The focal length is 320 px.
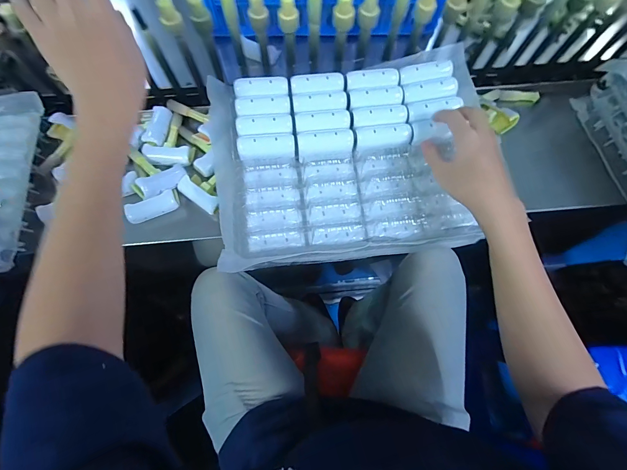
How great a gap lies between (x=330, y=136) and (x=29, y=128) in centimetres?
49.0

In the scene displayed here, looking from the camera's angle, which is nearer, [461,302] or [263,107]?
[263,107]

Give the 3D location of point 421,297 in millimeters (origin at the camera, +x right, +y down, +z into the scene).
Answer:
(215, 125, 634)

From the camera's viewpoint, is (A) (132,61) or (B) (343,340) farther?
(B) (343,340)

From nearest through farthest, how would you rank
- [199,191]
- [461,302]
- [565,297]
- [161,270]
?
[199,191] < [461,302] < [161,270] < [565,297]

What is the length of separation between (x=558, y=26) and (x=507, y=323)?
481 mm

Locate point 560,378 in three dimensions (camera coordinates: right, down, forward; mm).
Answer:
(249, 145, 322)

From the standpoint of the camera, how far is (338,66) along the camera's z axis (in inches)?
20.13

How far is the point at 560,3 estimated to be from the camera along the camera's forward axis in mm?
473

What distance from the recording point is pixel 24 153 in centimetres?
50.5

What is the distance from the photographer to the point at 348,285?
1.32 meters

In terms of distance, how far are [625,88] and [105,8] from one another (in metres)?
0.70

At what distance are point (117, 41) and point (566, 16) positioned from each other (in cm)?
62.1

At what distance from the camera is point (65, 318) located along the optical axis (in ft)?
0.88

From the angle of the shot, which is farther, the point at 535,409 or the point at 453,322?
the point at 453,322

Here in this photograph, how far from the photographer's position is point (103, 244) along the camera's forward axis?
301 mm

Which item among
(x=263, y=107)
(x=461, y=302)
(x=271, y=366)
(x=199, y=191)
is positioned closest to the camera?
(x=263, y=107)

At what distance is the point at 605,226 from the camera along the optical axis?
1075 millimetres

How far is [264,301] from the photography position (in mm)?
709

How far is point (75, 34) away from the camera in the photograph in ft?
0.98

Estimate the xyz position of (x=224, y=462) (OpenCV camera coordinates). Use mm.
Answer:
(-136, 347, 485)

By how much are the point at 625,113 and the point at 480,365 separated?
18.76 inches

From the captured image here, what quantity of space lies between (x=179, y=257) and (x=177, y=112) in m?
0.30
